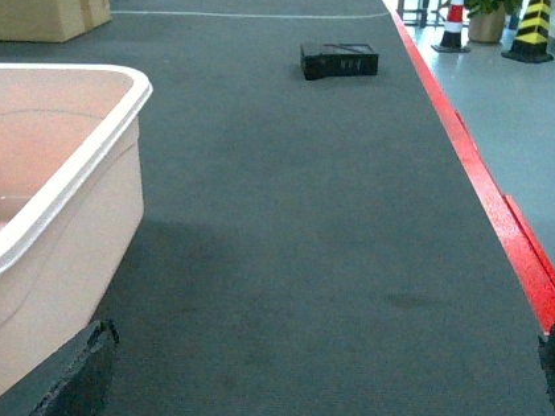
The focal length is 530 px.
- Between the spot at column 126, row 189 and the spot at column 164, row 130, what's the distance in centimeters?
- 32.7cm
- What is the depth value of the spot at column 83, row 40 in centimeters?
- 120.7cm
- Along the viewing direction, how far away is the spot at column 164, row 130 in centimeters?
- 76.2cm
